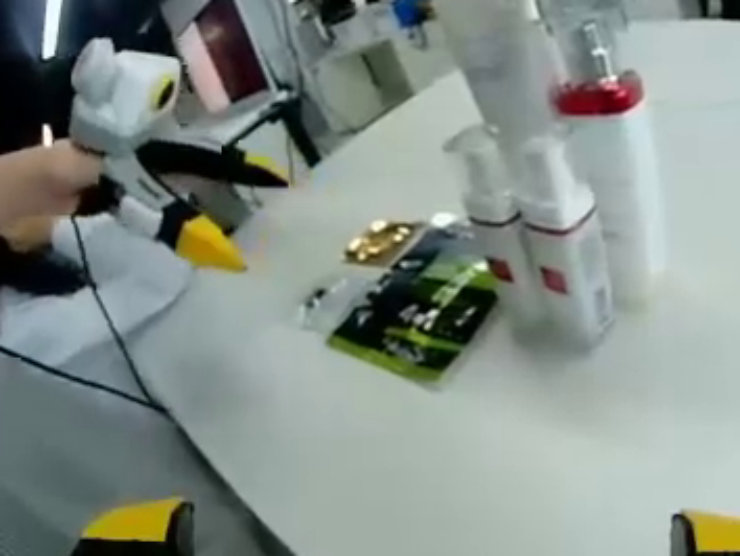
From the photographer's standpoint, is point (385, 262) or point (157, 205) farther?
point (385, 262)

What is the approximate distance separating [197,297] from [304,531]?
15.38 inches

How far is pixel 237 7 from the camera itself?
63.9 centimetres

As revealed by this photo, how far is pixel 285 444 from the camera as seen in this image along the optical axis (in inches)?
10.62

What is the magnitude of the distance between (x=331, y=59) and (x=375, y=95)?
0.524 meters

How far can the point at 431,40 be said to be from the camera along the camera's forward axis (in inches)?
105.77

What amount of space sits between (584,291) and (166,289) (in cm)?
54.9

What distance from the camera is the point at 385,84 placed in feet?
12.146

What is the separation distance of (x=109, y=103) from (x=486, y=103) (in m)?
0.247

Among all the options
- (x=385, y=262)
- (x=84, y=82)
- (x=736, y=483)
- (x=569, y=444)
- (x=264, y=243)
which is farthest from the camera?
(x=264, y=243)

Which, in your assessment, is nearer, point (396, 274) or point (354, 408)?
point (354, 408)

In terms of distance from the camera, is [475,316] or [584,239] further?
[475,316]

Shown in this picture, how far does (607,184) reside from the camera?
0.184m

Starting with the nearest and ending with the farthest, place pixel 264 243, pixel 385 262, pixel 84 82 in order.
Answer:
pixel 84 82 → pixel 385 262 → pixel 264 243

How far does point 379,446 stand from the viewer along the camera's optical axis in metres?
0.236

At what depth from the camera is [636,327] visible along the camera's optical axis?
0.214 metres

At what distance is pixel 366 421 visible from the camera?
0.835ft

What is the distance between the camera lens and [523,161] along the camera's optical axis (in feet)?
0.569

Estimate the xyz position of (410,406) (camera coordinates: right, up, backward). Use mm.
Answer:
(23, -75, -249)

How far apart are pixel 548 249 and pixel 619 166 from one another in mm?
53

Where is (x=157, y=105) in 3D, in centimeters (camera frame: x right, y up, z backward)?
(-15.9, 12.8, -28.2)

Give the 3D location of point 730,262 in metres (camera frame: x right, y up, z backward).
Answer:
(0.224, 0.014, -0.209)

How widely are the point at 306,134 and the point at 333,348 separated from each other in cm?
70.7
